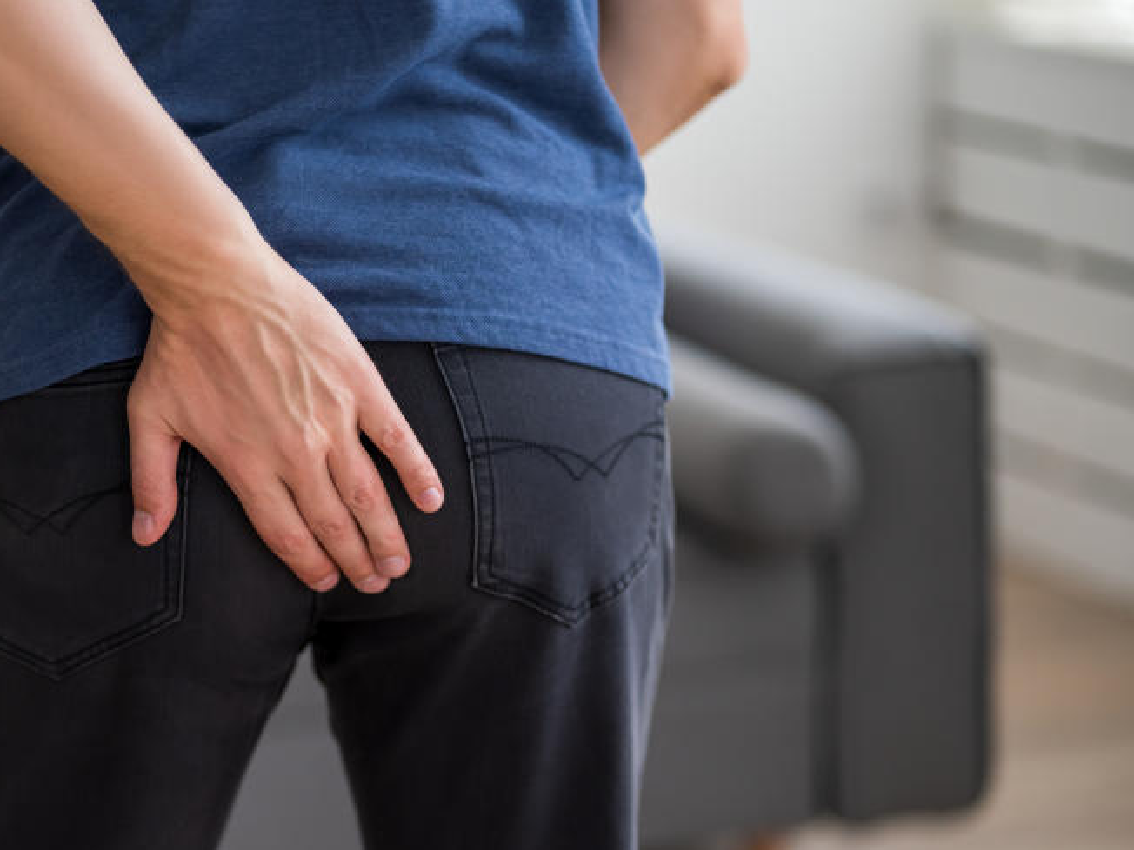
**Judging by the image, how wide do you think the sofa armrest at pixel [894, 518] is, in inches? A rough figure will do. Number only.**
9

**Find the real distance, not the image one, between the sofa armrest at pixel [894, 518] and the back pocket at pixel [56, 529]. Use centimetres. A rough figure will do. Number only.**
220

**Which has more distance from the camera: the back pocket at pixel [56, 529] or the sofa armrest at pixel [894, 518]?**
sofa armrest

